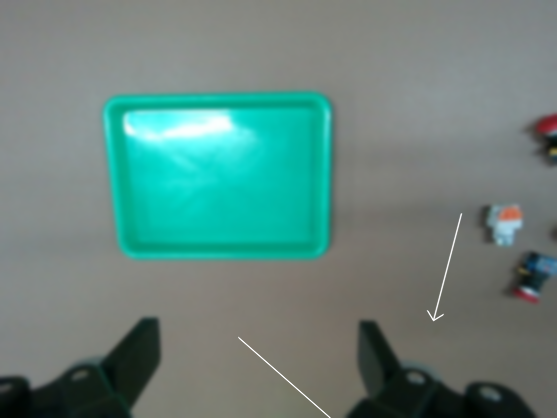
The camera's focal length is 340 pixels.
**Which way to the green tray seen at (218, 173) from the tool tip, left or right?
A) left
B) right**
A

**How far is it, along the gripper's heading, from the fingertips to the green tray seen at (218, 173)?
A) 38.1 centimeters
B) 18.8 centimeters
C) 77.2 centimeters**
A

